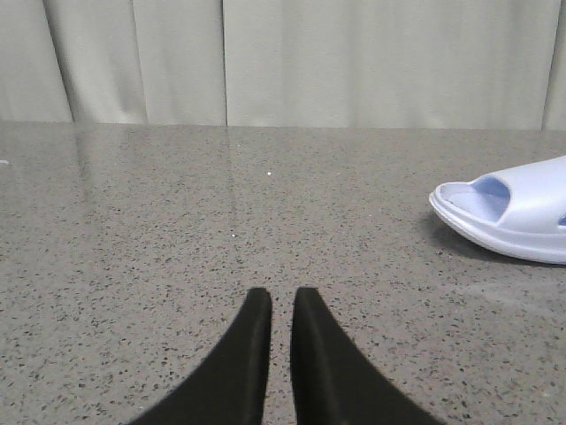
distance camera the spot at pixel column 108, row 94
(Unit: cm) 64.0 cm.
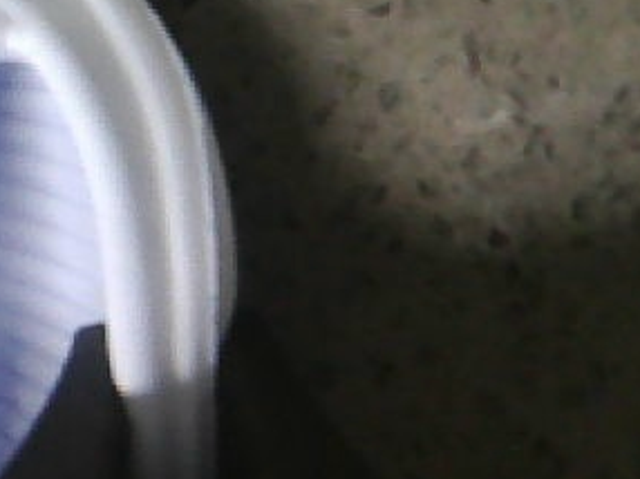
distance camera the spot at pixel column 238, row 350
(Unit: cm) 10.6 cm.
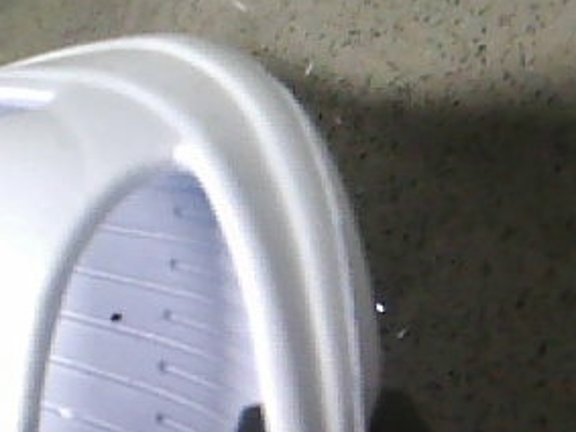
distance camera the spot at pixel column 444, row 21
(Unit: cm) 29.3 cm.
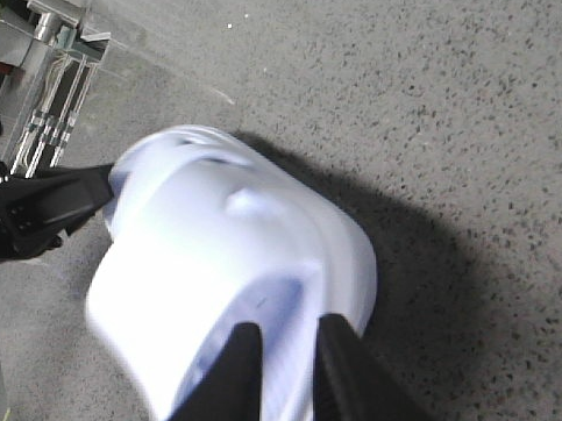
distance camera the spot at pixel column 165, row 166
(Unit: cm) 33.9 cm.
